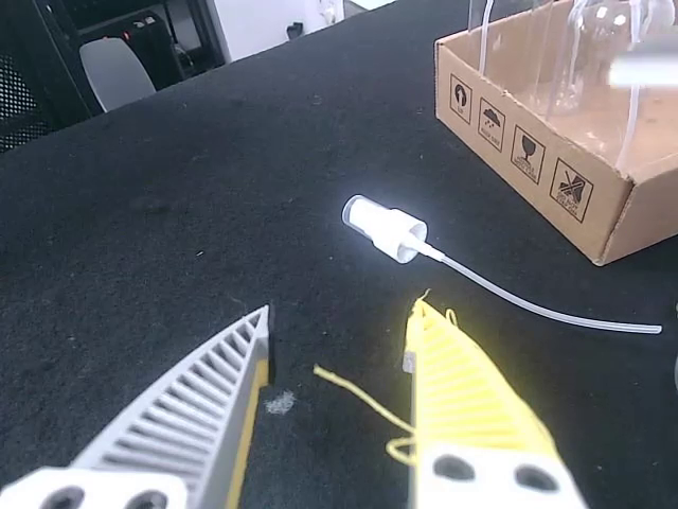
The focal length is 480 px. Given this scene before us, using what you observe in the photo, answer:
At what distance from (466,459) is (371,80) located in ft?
1.051

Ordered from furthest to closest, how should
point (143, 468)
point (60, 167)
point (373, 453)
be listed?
point (60, 167), point (373, 453), point (143, 468)

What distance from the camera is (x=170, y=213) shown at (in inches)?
11.10

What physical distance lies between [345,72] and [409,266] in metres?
0.202

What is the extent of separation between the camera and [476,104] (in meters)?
0.256

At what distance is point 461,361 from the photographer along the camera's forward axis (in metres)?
0.107

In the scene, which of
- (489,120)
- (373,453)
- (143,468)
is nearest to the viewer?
(143,468)

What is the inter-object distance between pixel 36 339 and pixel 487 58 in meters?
0.280

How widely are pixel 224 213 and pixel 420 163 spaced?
0.117 metres

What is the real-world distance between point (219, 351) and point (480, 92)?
0.199 m

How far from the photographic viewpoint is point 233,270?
244mm

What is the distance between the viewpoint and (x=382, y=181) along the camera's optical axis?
0.274 meters

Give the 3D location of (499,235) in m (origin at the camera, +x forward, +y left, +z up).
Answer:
(0.236, -0.083, 0.006)

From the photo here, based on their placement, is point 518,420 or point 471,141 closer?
point 518,420

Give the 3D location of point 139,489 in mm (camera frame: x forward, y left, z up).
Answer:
(69, 27, -35)

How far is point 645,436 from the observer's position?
166 millimetres

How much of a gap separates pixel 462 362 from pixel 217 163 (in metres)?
0.243

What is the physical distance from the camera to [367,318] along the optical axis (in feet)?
0.709

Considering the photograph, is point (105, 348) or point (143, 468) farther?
point (105, 348)

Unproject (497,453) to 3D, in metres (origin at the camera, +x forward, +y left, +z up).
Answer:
(0.079, -0.027, -0.033)

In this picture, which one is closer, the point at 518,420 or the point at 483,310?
the point at 518,420

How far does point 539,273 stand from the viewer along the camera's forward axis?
0.717 feet

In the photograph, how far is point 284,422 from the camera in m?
0.191
